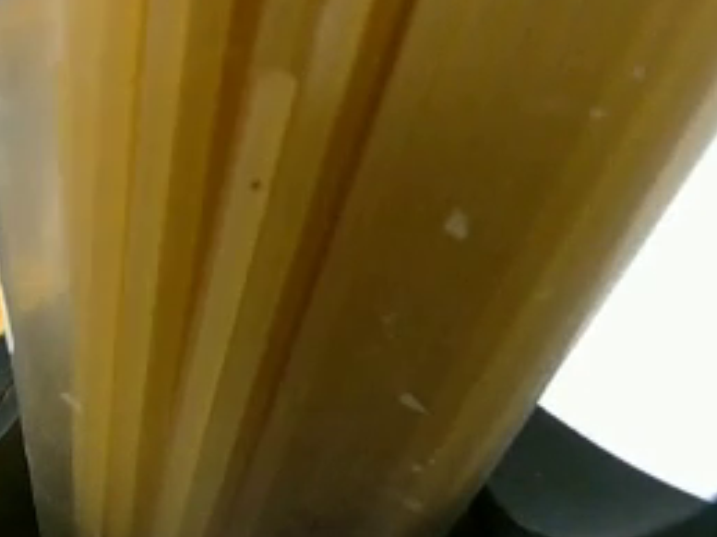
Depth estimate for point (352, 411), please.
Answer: 7.0 cm
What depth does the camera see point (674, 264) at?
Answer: 33.0 cm
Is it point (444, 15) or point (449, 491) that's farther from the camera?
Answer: point (449, 491)
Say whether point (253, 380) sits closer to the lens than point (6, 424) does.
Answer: yes
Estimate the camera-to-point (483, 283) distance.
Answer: 6.3 cm
